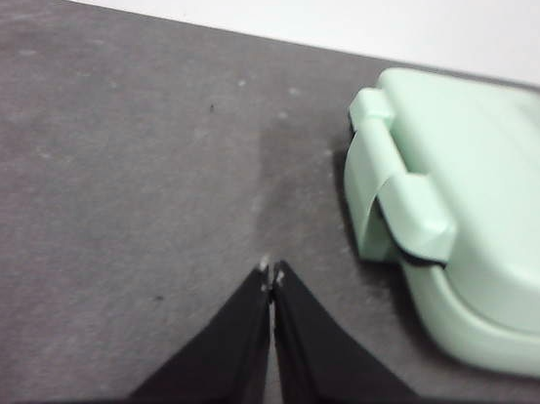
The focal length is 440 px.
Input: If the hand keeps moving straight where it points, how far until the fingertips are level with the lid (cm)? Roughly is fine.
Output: roughly 11 cm
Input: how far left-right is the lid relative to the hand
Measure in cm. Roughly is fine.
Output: right: 11 cm
